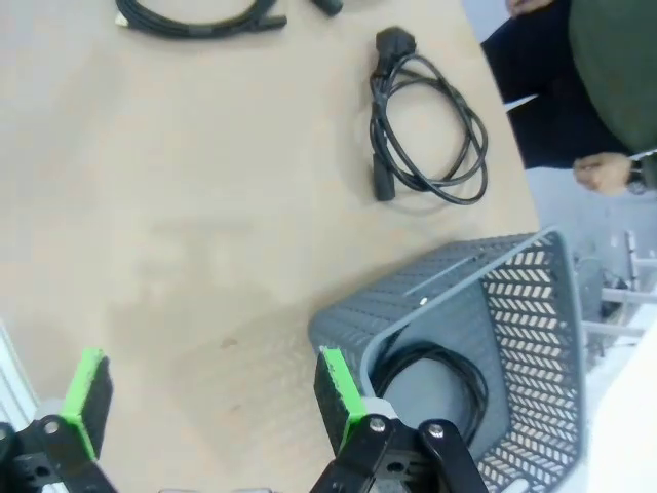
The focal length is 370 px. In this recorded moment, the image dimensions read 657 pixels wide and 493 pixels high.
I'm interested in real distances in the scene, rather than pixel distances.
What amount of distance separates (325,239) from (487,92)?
0.20 m

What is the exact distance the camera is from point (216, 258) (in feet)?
1.05

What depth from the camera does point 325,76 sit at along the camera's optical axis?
31.8 cm

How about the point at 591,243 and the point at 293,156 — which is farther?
the point at 591,243

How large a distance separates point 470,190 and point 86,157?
1.109 feet

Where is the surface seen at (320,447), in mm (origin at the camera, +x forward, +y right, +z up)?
(310, -1, -171)

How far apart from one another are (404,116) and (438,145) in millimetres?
39

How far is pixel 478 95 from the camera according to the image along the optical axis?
30.4 cm

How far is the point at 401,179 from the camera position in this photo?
303 mm

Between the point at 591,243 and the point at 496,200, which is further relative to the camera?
the point at 591,243

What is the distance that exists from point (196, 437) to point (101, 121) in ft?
0.99

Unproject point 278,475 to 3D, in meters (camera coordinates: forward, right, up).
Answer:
(0.312, -0.041, -0.205)

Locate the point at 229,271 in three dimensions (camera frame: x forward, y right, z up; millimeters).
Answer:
(320, -81, -12)

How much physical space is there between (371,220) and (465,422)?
0.739 ft

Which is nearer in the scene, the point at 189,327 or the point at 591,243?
the point at 189,327

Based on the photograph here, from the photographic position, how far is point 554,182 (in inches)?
56.43

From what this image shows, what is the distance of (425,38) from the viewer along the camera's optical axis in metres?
0.31

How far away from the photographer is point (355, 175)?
0.31 metres

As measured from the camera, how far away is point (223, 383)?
1.039ft

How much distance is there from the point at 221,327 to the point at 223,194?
0.384 feet

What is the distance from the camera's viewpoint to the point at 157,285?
30.6 cm
